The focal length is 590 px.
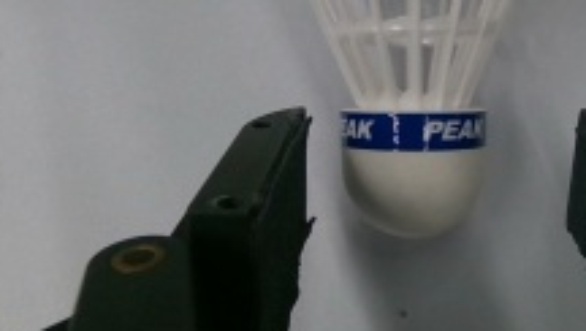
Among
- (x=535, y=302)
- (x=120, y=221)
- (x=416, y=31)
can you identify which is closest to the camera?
(x=416, y=31)

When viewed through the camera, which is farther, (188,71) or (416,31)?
(188,71)

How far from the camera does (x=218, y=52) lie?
135mm

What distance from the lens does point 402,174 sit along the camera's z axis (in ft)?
0.275

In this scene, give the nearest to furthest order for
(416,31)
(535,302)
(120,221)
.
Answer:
(416,31) → (535,302) → (120,221)

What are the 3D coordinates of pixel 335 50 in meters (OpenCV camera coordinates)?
(0.006, -0.017, 0.087)

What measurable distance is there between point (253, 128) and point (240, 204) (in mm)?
22

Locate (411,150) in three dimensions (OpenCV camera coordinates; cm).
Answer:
(1.7, -0.2, 8.3)

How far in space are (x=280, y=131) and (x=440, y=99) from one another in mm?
24

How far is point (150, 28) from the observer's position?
0.141 meters

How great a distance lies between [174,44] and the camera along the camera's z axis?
138 millimetres

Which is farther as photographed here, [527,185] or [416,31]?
[527,185]

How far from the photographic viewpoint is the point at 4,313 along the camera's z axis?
0.141 m

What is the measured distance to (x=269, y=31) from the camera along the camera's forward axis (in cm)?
13.2

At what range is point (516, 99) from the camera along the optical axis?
0.376ft

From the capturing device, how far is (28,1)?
15.1cm

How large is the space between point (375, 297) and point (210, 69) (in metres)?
0.061

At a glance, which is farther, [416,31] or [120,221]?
[120,221]

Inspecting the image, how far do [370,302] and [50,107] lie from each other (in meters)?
0.086

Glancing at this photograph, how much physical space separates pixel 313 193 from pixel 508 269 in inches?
1.65

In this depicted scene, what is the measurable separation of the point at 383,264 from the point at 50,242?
0.241 ft

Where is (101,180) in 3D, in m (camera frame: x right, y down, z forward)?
(-0.041, 0.003, 0.139)

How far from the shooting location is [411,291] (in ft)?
0.383
